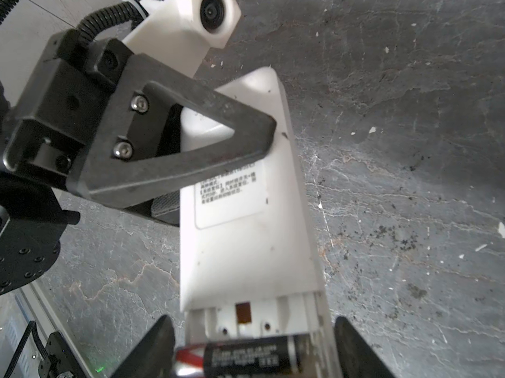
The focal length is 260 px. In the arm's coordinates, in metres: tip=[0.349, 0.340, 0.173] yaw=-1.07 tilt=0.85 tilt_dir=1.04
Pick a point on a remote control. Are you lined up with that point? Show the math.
Remote control: at (247, 241)
Going straight down, the gripper lands at: (251, 327)
Error right in the picture ≈ 0.003 m
Error up in the picture ≈ 0.028 m
Picture right, in the arm's axes = (cos(yaw), sin(yaw)) = (cos(-1.07), sin(-1.07)) = (0.480, -0.877)
Picture up, in the arm's axes = (-sin(yaw), cos(yaw)) = (0.877, 0.480)
Move = error right * picture right + error up * picture up = 0.003 * (0.480, -0.877) + 0.028 * (0.877, 0.480) = (0.026, 0.011) m
Goal = tip + move = (0.349, 0.340) + (0.026, 0.011) = (0.375, 0.351) m
Distance to move = sqrt(0.026^2 + 0.011^2) = 0.028 m
Lined up (within 0.02 m)? 0.028 >= 0.02, so no
